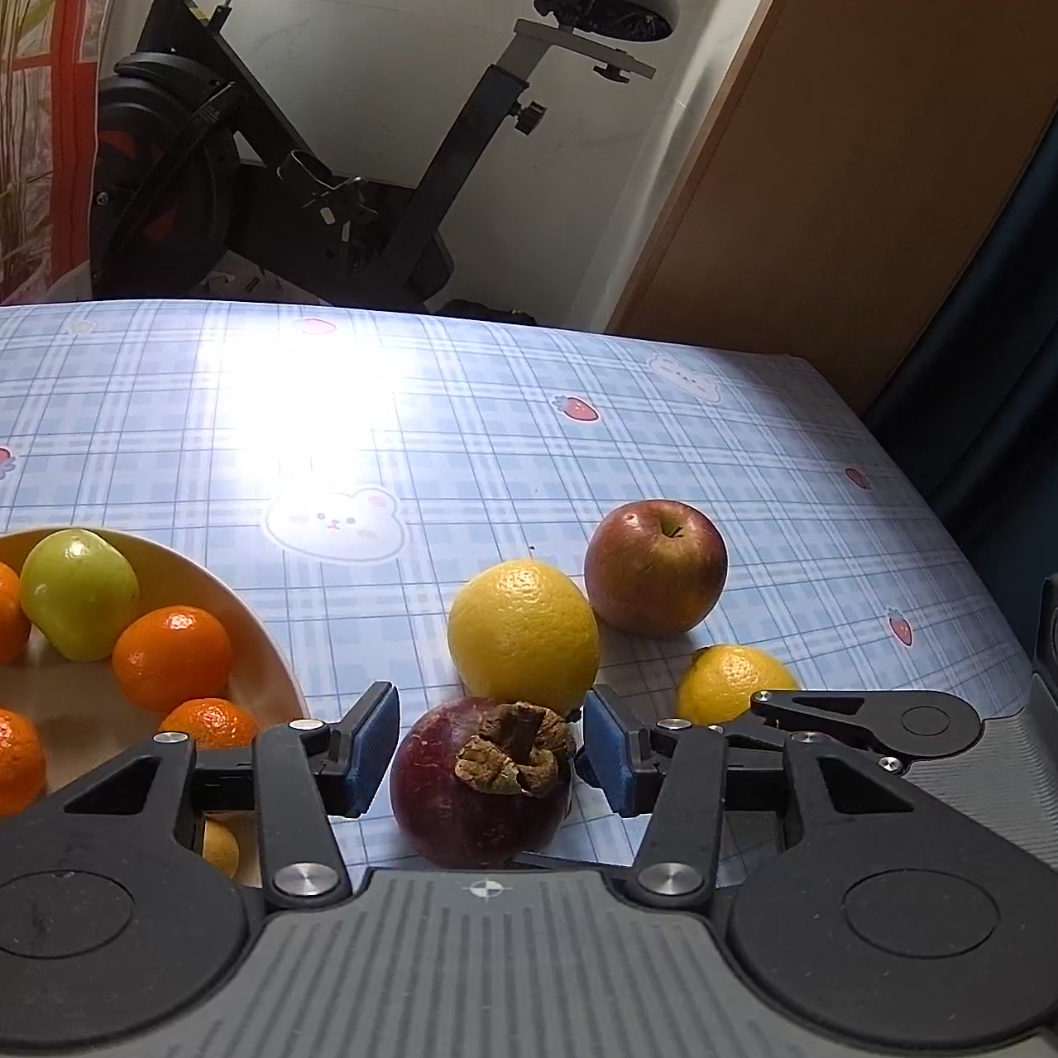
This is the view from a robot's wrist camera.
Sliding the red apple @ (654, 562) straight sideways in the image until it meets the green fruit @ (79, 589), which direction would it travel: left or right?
Left
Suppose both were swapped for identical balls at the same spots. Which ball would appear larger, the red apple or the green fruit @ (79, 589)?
The green fruit
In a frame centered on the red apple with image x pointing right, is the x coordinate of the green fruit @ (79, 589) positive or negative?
Negative
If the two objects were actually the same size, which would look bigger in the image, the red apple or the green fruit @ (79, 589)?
The green fruit
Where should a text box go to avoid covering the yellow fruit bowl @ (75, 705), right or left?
Right
